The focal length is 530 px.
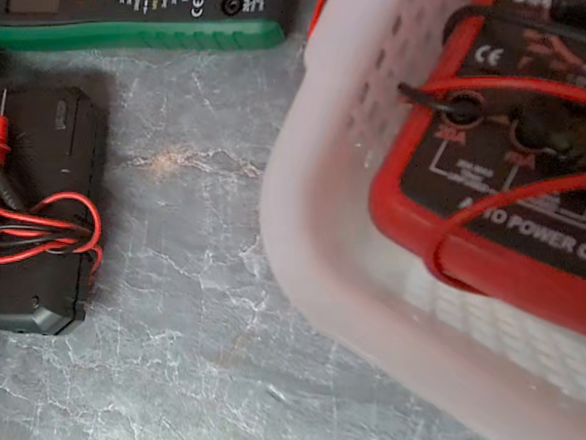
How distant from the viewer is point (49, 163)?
248 millimetres

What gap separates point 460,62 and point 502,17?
1.5cm

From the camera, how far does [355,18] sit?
0.526 ft

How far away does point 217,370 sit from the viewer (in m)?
0.261

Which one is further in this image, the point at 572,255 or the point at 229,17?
the point at 229,17

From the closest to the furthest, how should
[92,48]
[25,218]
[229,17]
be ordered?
[25,218], [229,17], [92,48]

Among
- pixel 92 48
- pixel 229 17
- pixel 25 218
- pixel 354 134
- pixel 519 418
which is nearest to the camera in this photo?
pixel 519 418

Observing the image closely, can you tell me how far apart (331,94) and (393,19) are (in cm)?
2.7

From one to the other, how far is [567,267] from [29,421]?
0.842 ft

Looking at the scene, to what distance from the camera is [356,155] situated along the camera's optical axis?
0.569ft

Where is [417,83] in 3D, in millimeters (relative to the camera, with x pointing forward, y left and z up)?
(184, -36, 39)

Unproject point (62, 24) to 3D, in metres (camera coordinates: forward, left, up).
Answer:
(0.264, 0.121, 0.096)

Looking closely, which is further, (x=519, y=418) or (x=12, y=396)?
(x=12, y=396)

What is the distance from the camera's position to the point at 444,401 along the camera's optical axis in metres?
0.146

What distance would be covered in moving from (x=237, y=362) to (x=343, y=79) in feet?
0.484

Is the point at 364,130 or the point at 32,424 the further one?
the point at 32,424

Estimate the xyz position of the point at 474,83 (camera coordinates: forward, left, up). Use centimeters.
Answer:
(16.5, -4.6, 3.5)

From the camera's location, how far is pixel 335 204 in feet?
0.553

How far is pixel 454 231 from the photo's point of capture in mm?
163

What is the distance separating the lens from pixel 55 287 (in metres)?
0.235

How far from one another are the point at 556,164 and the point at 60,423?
0.810 feet

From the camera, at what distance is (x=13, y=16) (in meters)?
0.267

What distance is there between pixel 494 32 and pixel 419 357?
0.094 metres
